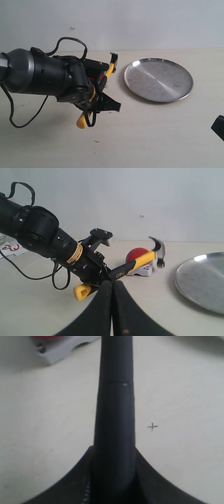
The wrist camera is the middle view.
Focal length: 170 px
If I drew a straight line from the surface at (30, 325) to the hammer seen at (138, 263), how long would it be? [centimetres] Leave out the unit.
33.6
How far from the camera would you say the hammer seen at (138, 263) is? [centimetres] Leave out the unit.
45.7
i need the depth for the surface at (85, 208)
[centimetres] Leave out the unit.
88.8
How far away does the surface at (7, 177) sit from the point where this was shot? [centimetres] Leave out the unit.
104.5
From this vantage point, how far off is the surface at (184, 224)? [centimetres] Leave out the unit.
66.5
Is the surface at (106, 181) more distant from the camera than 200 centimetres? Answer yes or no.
no
